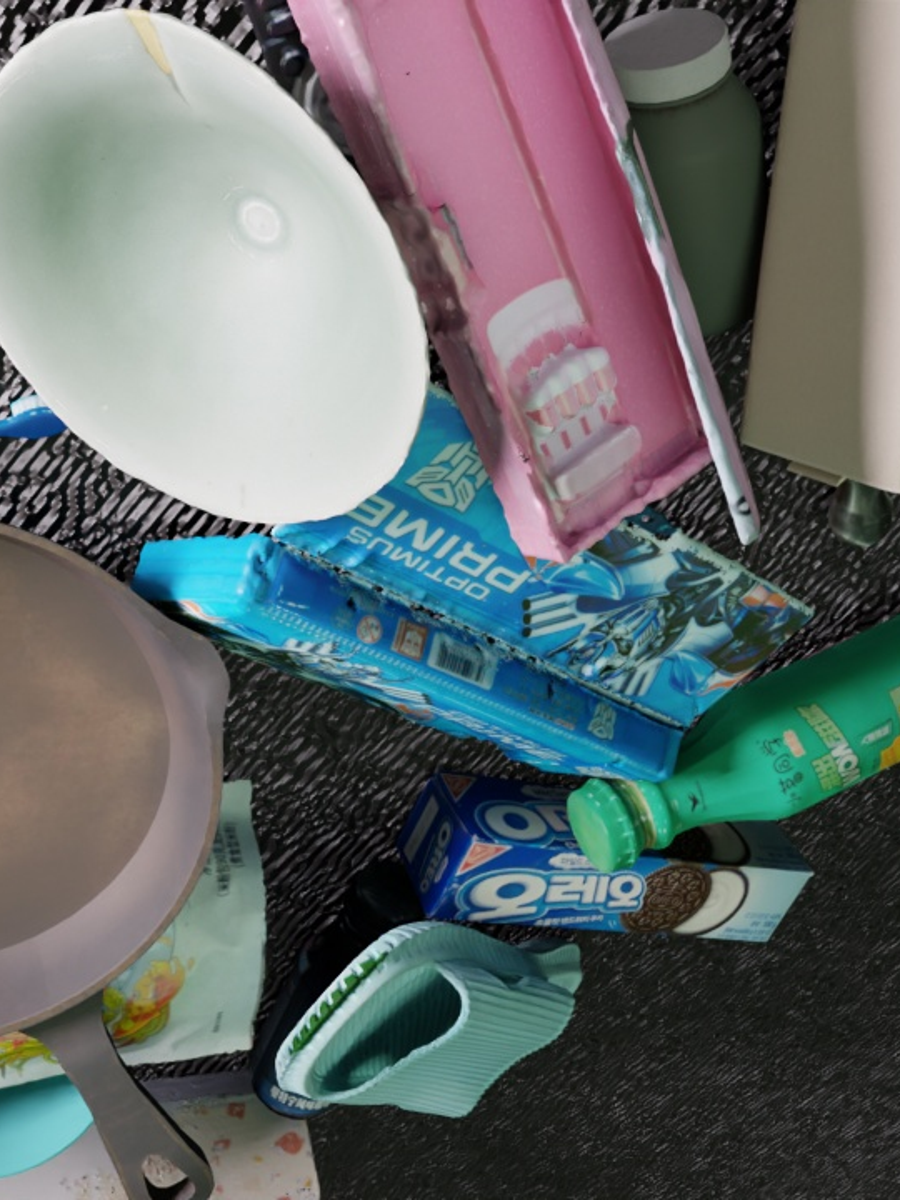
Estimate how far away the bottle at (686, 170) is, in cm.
55.3
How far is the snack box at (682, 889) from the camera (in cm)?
80.3
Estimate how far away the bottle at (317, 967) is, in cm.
79.8
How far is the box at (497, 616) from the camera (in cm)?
62.5
